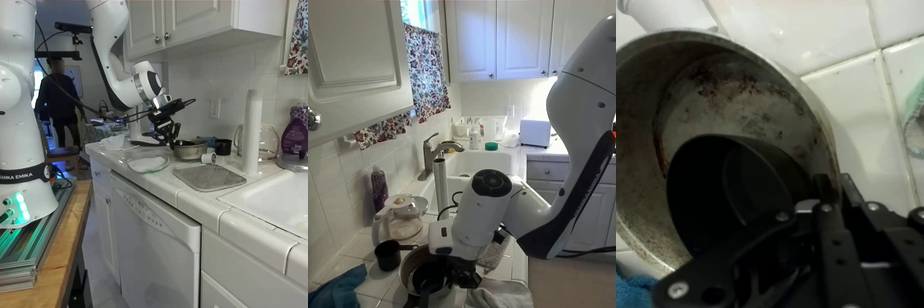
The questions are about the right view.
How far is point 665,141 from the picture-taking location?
238 mm

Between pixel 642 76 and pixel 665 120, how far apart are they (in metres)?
0.041

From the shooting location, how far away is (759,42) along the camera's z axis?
0.708ft

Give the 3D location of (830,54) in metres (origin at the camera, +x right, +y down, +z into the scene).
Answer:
(0.038, -0.064, 0.199)

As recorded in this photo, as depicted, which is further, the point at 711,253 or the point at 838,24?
the point at 838,24

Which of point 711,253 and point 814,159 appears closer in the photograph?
point 711,253

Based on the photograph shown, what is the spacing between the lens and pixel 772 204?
22.4 cm

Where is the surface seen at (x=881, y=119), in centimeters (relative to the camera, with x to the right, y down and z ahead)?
(7.1, -2.2, 19.8)

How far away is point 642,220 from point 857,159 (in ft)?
0.515

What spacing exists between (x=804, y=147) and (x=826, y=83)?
0.046 meters

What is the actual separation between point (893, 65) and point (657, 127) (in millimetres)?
168

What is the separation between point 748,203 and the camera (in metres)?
0.236

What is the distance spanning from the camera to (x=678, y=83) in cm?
21.7

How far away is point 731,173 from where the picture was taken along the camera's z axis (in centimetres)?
23.3

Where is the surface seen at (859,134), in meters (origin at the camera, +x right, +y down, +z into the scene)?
(0.059, -0.013, 0.207)

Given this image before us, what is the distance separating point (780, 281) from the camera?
11.9 cm

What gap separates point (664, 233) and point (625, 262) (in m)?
0.150

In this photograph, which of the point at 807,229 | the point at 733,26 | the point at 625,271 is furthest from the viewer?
the point at 625,271

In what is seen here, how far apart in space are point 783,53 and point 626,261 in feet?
0.908

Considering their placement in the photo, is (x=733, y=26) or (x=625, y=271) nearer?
(x=733, y=26)

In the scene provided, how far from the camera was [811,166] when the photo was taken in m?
0.192

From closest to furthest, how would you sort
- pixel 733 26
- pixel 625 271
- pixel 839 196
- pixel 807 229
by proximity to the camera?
pixel 807 229 → pixel 839 196 → pixel 733 26 → pixel 625 271

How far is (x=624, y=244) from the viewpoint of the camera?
0.333 m
